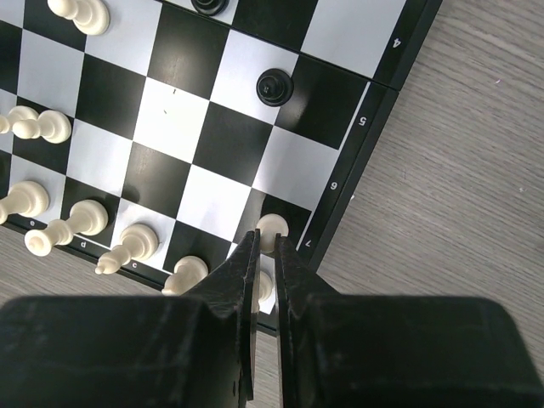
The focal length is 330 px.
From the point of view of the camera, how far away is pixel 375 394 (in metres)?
0.028

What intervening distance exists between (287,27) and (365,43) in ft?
0.108

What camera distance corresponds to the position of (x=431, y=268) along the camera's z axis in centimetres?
17.7

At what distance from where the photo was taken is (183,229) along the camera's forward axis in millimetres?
172

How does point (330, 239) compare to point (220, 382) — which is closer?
point (220, 382)

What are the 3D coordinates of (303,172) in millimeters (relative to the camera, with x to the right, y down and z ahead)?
(14, -15, 155)

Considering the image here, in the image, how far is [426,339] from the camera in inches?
1.23

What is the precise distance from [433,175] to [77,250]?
19.4cm

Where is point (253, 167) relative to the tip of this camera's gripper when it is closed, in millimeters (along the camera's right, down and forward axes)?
(-6, -35, 8)

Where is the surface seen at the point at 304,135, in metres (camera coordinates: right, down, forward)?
(0.014, -0.031, 0.150)

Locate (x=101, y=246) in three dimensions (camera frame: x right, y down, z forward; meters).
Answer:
(-0.095, 0.024, 0.183)

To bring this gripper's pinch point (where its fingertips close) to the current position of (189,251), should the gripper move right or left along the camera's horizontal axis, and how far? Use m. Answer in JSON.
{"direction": "left", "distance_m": 0.042}

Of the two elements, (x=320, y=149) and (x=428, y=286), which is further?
(x=428, y=286)

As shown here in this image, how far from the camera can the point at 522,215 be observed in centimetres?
16.2

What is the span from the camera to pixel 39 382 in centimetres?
2.9

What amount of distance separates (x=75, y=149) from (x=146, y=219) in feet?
0.164

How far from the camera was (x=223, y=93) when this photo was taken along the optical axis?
0.149 meters

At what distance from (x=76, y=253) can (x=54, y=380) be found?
18.3 centimetres

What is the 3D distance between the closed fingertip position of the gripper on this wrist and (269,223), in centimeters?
1.1

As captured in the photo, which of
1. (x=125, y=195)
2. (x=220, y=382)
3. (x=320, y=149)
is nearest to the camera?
(x=220, y=382)

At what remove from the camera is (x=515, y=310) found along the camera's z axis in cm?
17.7

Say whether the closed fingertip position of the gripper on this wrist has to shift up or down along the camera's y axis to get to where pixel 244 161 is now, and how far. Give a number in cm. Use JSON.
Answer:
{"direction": "up", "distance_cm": 3.8}

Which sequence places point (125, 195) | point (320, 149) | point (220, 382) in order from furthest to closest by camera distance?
point (125, 195)
point (320, 149)
point (220, 382)

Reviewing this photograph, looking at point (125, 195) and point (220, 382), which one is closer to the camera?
point (220, 382)

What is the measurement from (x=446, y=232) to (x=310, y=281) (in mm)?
111

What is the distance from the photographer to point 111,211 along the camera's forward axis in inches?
6.89

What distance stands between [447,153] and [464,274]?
2.62 inches
